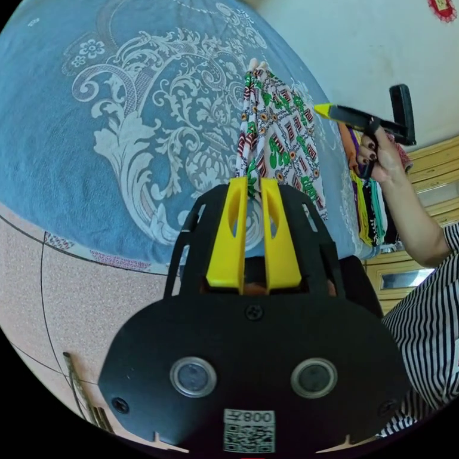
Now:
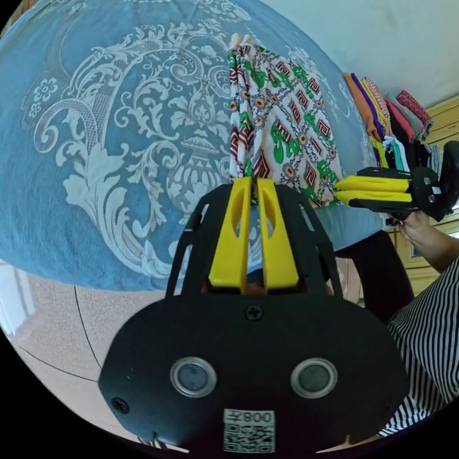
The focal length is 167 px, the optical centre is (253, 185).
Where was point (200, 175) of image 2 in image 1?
[213, 163]
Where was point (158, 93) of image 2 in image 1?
[190, 89]
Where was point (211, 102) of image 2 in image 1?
[228, 110]
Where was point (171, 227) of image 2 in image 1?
[184, 198]
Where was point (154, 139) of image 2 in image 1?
[182, 124]
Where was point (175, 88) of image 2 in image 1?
[203, 90]
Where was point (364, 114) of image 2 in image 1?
[348, 150]
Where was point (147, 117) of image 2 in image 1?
[179, 105]
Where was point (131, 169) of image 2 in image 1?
[160, 141]
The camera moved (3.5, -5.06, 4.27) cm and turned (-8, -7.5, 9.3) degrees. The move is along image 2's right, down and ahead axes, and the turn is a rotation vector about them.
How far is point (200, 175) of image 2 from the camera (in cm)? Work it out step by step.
In image 1: (213, 163)
Lens distortion: small
Corrected for the turn = (213, 163) rotated by (8, 7.5, -9.3) degrees = (230, 145)
Shift in x = 230 − 200 = 30 px
Pixels from centre = 230 − 253 = -23 px
Depth = (focal length × move right − pixels from centre × move ahead) / shift = (167 × 3.5 − (-23) × 4.27) / 30 = (584.5 − (-98.21)) / 30 = 682.71 / 30 = 22.8 cm
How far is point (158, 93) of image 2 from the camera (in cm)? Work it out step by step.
In image 1: (190, 89)
Lens distortion: too large to triangulate
Depth ≈ 21.0 cm
